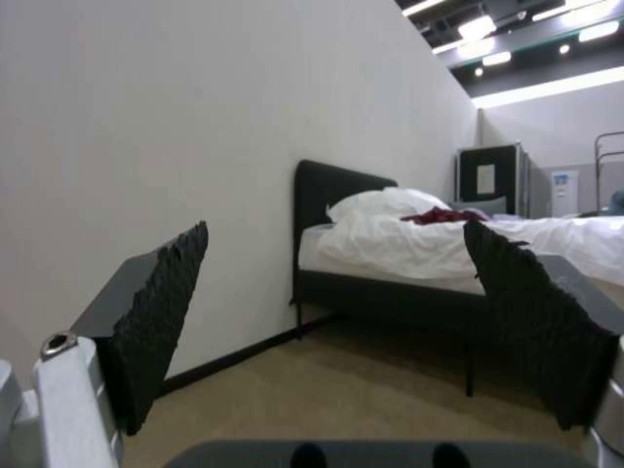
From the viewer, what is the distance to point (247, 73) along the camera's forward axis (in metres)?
1.645

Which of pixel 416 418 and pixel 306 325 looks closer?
pixel 416 418

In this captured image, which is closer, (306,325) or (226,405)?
(226,405)

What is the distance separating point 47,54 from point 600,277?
6.169 feet

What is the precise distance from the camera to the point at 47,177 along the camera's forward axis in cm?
103.1

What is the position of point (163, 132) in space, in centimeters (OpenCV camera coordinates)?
(-62.5, -31.2, 131.5)

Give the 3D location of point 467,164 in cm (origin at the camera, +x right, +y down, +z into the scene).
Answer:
(224.6, -73.7, 460.8)

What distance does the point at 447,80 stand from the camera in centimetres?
419.8

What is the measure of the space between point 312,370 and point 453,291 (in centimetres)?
71.6

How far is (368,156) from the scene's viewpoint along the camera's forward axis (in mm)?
2620

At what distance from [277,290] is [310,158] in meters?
0.669

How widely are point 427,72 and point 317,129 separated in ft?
7.126

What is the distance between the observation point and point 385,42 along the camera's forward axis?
2824 mm

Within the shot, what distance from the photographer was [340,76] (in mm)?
2295

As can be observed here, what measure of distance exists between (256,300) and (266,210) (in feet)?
1.229

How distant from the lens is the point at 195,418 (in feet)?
3.905

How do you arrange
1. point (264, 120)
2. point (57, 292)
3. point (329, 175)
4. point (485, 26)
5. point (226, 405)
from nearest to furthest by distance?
1. point (57, 292)
2. point (226, 405)
3. point (264, 120)
4. point (329, 175)
5. point (485, 26)

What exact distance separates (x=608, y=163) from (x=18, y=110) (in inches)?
232.45

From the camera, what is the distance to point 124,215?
1.207 meters

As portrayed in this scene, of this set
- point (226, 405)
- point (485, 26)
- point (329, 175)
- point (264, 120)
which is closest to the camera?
point (226, 405)

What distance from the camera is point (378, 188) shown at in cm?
267.7

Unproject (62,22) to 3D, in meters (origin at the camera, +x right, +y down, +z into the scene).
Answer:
(-0.836, -0.523, 1.051)

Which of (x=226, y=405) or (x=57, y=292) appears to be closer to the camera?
(x=57, y=292)
